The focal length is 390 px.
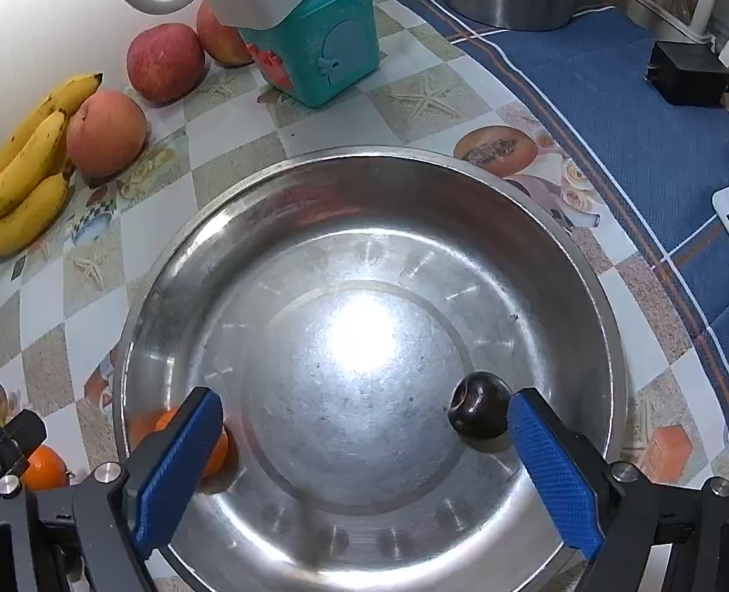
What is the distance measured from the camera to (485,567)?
131mm

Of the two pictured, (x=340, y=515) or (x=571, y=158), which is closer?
(x=340, y=515)

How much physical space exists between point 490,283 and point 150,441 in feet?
0.521

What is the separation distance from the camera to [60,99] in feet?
0.774

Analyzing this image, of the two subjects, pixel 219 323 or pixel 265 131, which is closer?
pixel 219 323

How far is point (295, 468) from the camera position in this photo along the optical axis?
0.564 feet

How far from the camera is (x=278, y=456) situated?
0.574ft

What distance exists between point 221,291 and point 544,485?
0.589 ft

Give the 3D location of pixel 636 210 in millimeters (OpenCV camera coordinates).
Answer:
(159, -49, 184)

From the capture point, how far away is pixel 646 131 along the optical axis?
0.658 feet

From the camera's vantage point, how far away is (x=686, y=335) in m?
0.155

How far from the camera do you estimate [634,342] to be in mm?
160

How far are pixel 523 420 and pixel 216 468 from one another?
5.54 inches

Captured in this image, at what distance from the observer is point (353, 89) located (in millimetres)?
250

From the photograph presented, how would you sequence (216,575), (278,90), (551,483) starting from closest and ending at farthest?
(551,483) → (216,575) → (278,90)

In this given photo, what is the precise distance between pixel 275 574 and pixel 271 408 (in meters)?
0.085

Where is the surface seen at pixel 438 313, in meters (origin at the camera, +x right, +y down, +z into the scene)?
(0.036, 0.008, 0.186)

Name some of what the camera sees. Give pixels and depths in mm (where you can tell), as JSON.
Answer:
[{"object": "orange", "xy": [216, 454]}, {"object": "teal box", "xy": [327, 47], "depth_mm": 207}, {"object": "dark cherry", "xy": [480, 405], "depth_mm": 147}, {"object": "steel bowl", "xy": [250, 231], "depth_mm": 200}]
